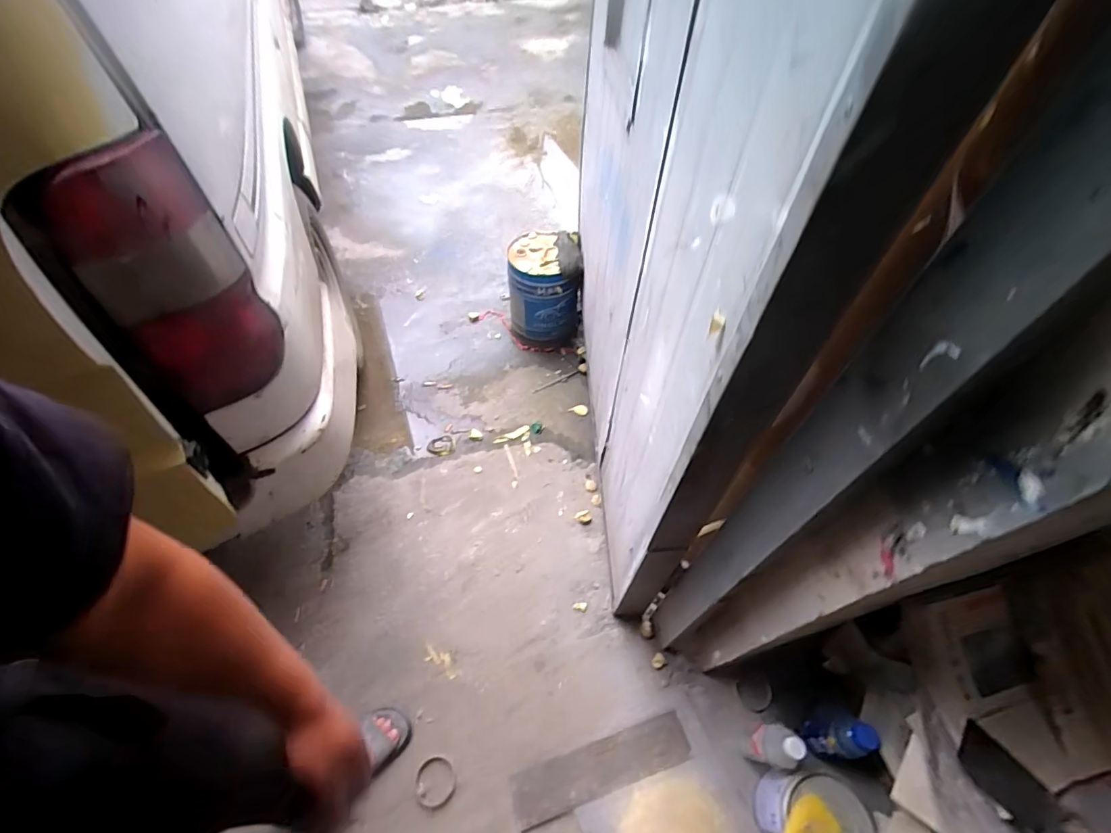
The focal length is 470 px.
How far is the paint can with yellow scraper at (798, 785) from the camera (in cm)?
86.5
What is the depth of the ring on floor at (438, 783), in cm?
95.5
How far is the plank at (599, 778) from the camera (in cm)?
97.1
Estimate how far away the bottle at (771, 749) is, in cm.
91.6
